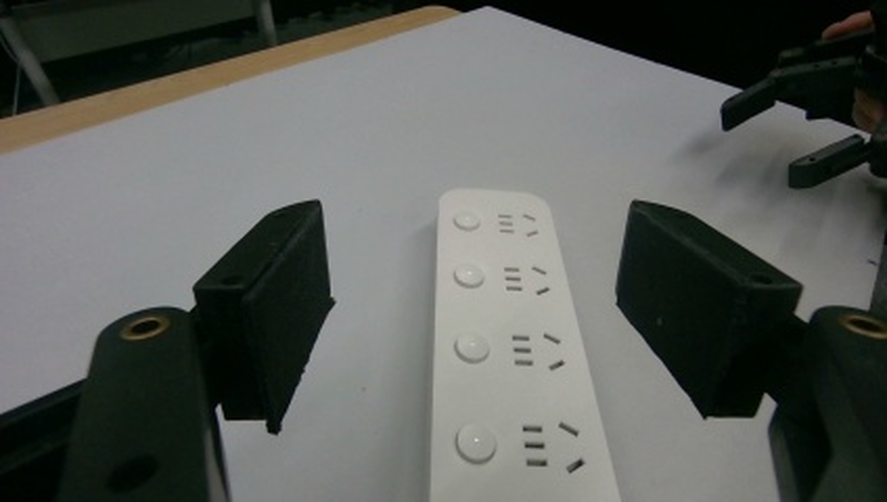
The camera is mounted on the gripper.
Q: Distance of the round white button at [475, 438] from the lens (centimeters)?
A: 17.0
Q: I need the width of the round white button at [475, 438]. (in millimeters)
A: 14
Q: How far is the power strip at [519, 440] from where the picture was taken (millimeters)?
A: 173
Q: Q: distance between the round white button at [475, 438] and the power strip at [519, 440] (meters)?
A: 0.017
